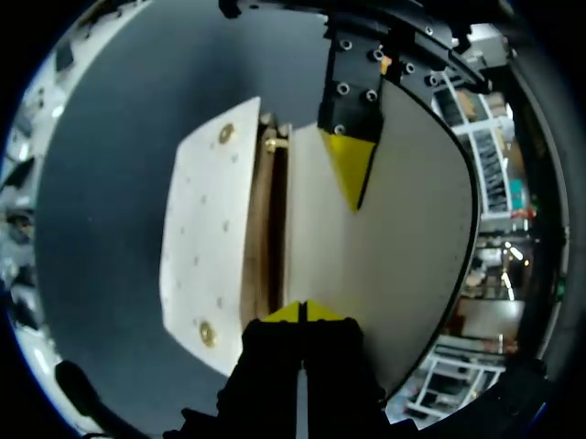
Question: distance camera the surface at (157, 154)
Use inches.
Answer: ~7.2 inches

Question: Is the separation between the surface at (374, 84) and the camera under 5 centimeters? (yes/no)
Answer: No

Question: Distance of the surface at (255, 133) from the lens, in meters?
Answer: ~0.121 meters

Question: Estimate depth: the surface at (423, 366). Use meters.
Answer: ~2.235 meters

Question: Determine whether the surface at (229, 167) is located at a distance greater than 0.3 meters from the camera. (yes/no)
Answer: No

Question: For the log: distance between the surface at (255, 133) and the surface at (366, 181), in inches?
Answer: ~3.3 inches

